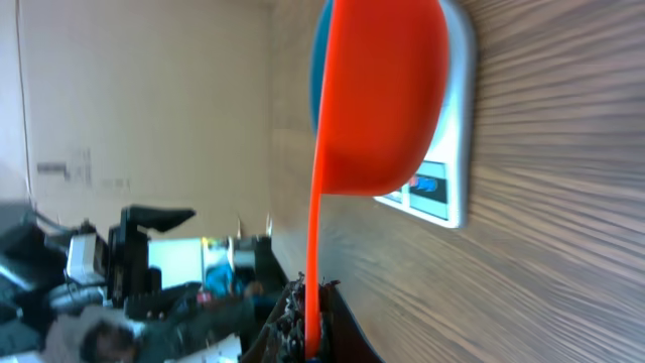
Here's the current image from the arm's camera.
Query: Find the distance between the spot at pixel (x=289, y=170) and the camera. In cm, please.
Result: Its depth is about 91 centimetres.
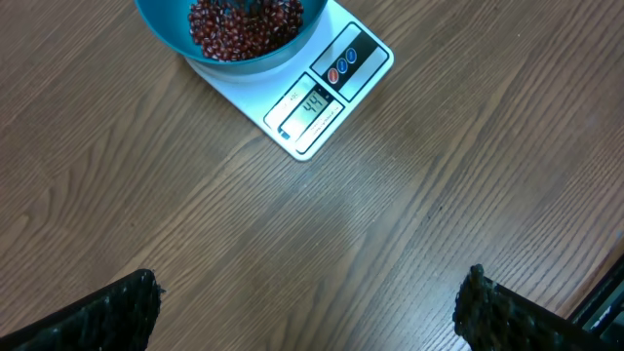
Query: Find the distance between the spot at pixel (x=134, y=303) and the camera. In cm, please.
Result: Its depth is about 8 centimetres.
